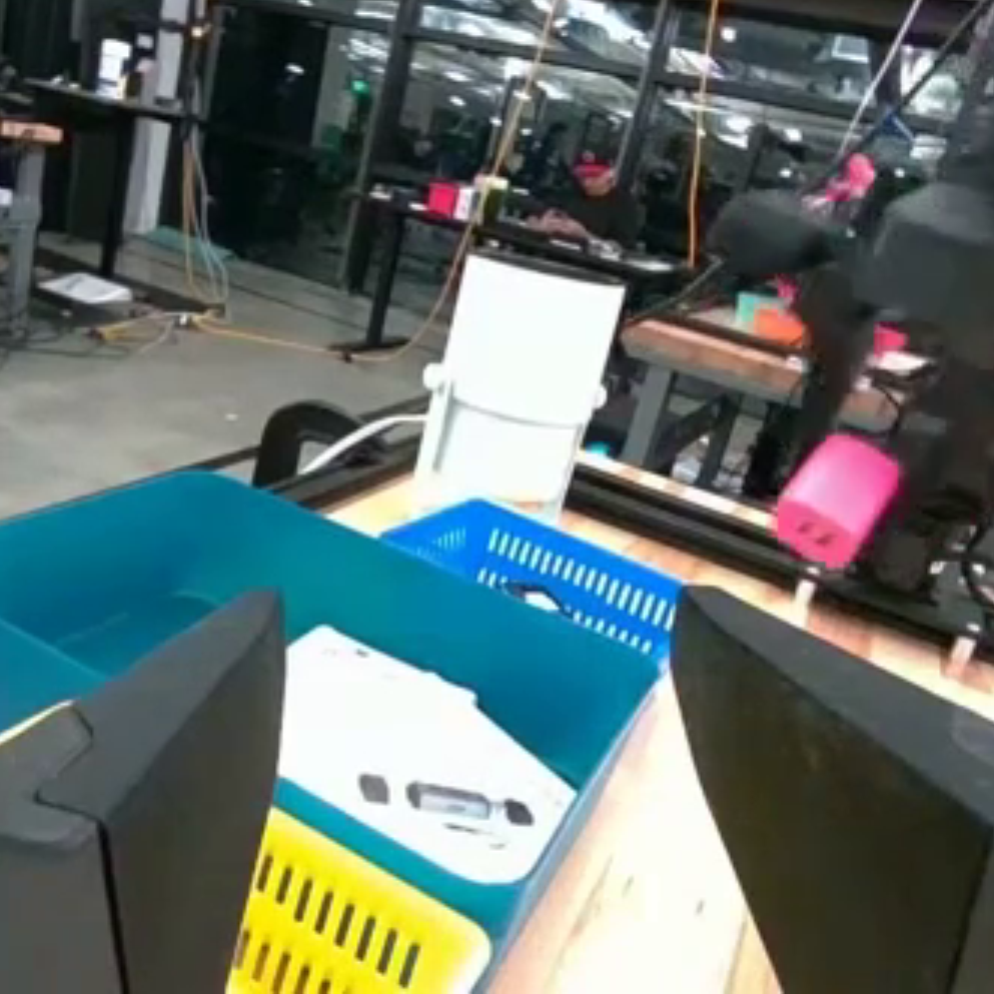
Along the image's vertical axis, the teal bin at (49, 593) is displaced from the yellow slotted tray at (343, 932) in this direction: up.
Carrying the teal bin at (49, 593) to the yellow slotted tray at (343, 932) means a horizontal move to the right in the frame.
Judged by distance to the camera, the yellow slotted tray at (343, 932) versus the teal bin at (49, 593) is closer.
